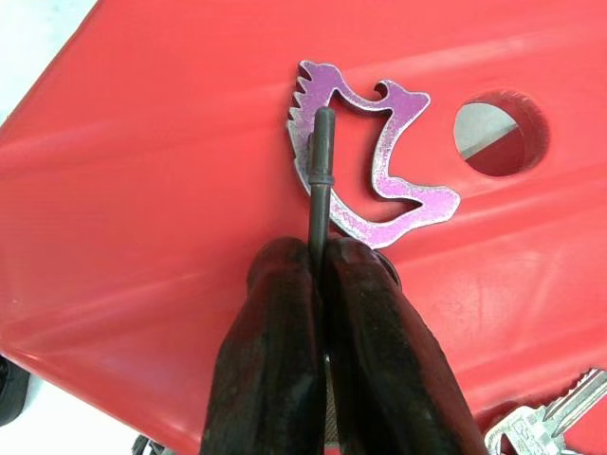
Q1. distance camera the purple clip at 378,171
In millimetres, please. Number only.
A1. 107

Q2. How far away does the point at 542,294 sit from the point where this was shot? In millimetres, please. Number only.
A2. 111

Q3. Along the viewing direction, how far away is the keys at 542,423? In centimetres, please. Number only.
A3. 10.8

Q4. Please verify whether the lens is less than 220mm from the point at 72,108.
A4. yes

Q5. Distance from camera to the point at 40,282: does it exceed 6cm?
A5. yes

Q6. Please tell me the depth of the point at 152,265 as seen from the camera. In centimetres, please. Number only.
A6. 10.4

